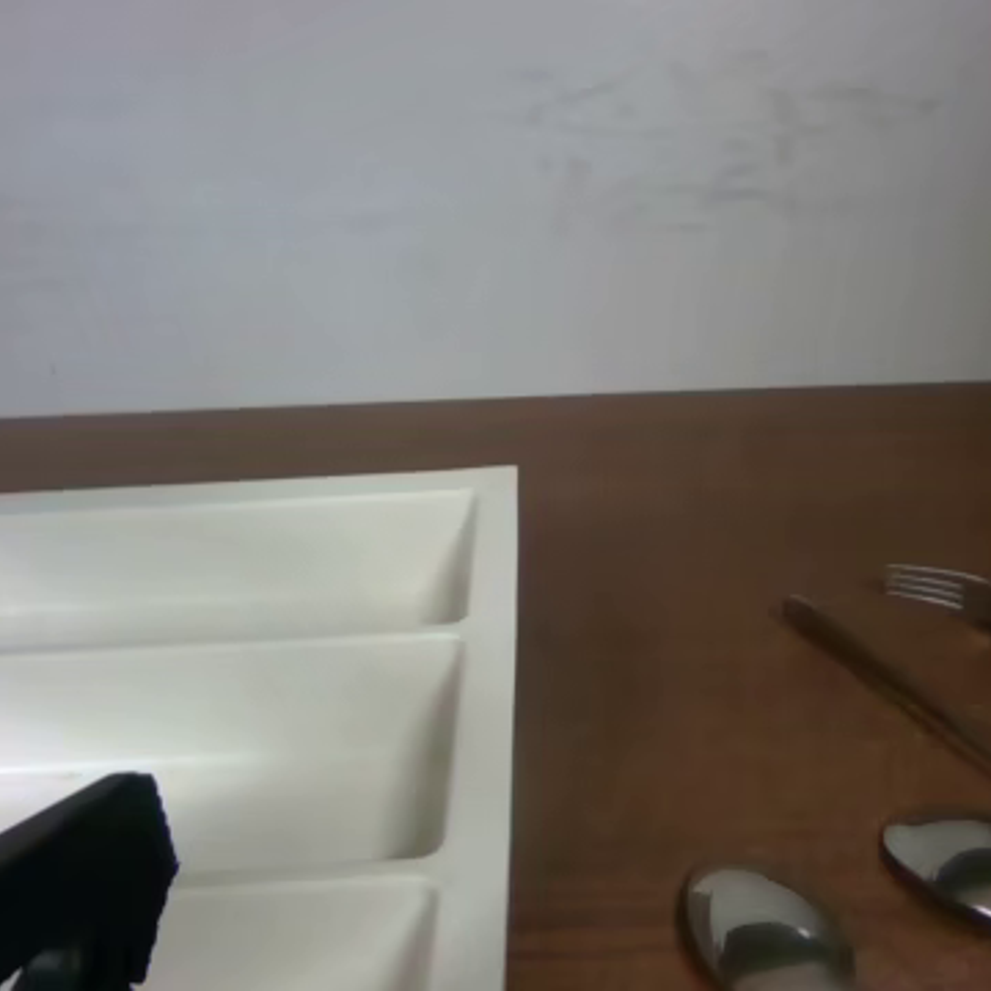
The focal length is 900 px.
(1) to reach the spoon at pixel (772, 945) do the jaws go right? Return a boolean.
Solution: true
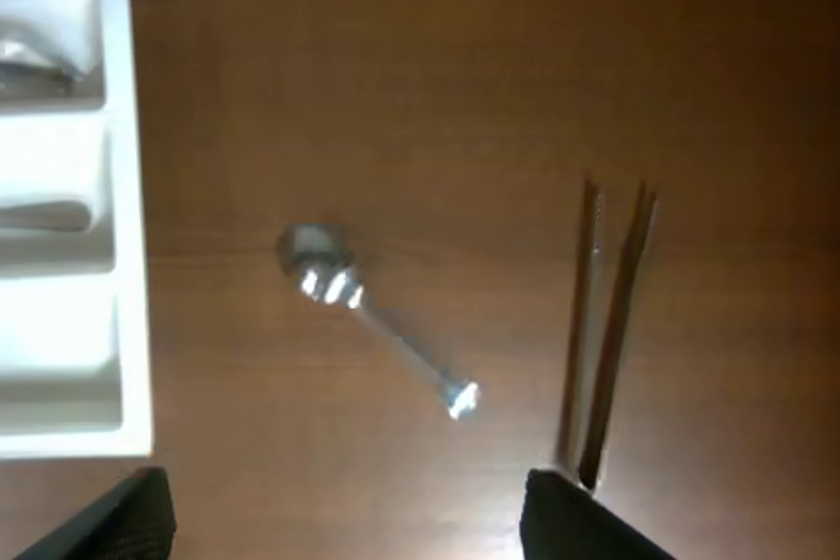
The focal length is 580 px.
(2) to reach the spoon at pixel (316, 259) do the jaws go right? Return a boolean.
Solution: false
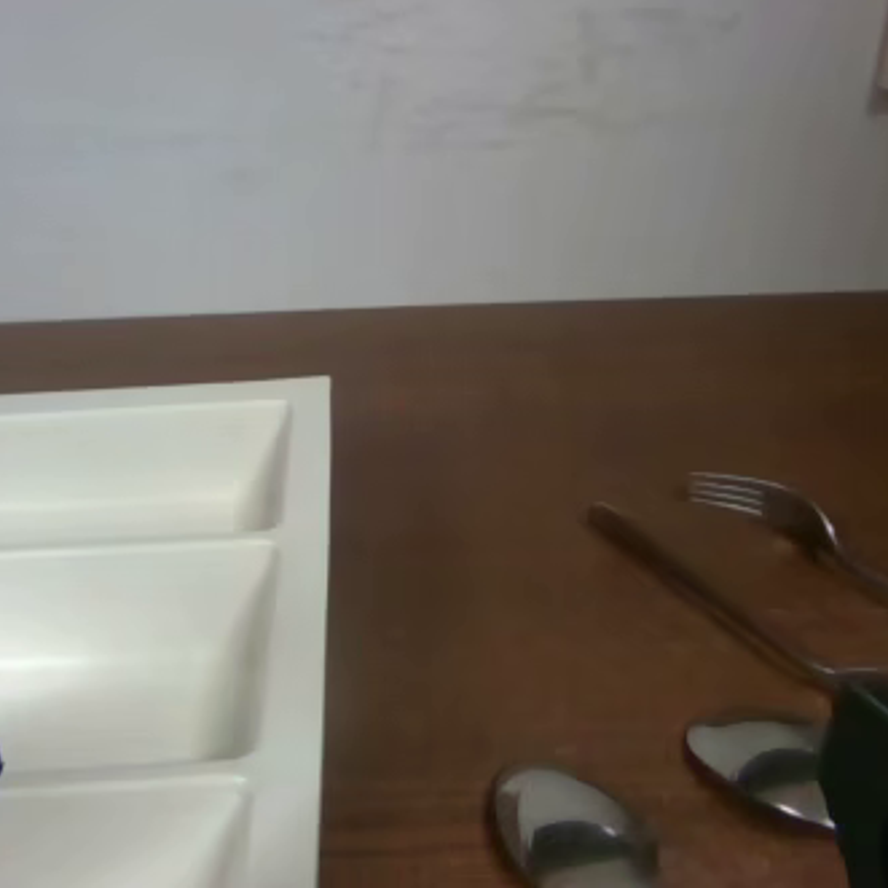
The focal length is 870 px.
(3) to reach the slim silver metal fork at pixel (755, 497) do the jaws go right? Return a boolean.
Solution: true
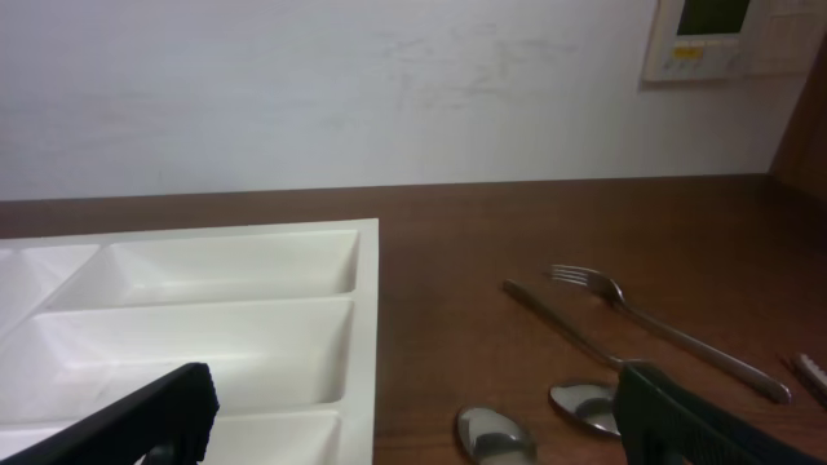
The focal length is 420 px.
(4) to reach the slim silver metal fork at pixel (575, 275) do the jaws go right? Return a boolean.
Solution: true
